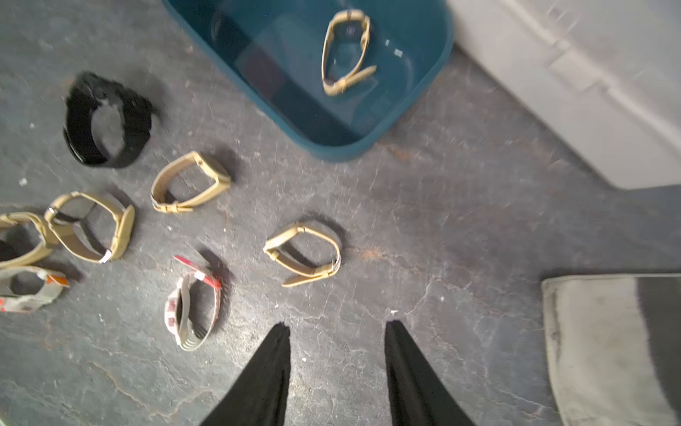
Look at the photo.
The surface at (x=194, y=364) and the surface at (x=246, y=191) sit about 16.4cm from each other.
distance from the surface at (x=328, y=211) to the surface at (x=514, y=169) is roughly 19.6cm
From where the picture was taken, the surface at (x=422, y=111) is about 25.6cm away.
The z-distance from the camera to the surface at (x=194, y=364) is 22.9cm.
